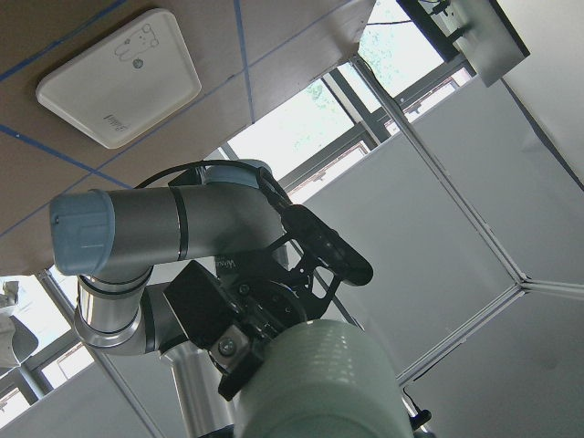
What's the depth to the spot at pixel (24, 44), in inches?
19.4 in
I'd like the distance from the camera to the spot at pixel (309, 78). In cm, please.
129.6 cm
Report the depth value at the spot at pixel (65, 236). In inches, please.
14.1 in
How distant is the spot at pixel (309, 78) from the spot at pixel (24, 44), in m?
0.912 m
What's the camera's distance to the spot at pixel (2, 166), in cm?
68.0 cm
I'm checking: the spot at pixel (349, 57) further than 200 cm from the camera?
no
